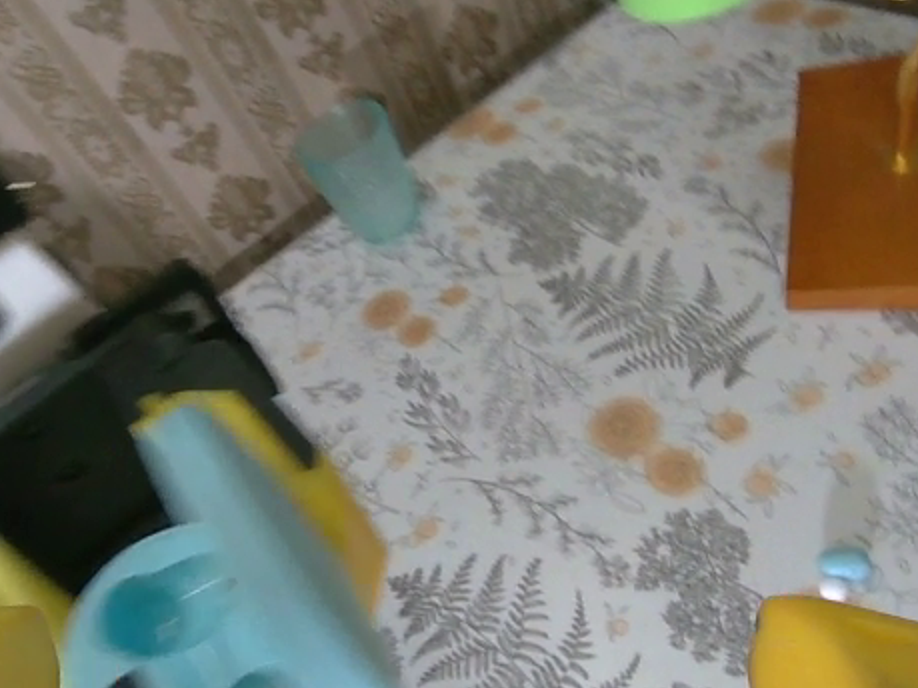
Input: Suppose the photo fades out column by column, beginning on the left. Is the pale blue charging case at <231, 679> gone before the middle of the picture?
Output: yes
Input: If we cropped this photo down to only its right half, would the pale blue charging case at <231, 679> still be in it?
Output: no
